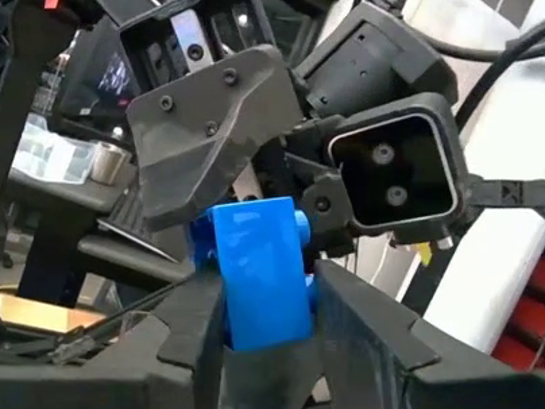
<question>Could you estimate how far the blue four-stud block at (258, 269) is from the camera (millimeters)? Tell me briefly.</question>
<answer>The range from the camera to the blue four-stud block at (258, 269) is 95 millimeters.</answer>
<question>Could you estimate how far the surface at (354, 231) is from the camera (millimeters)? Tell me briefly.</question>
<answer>The range from the camera to the surface at (354, 231) is 197 millimeters.</answer>
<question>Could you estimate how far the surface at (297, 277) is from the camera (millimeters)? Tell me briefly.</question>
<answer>The range from the camera to the surface at (297, 277) is 97 millimeters.</answer>
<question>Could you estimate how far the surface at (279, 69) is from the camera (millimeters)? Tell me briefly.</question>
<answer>The range from the camera to the surface at (279, 69) is 146 millimeters.</answer>
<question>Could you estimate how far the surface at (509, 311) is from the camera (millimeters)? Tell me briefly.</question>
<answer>The range from the camera to the surface at (509, 311) is 2546 millimeters.</answer>
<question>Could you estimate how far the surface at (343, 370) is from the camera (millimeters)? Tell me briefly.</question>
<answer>The range from the camera to the surface at (343, 370) is 81 millimeters.</answer>
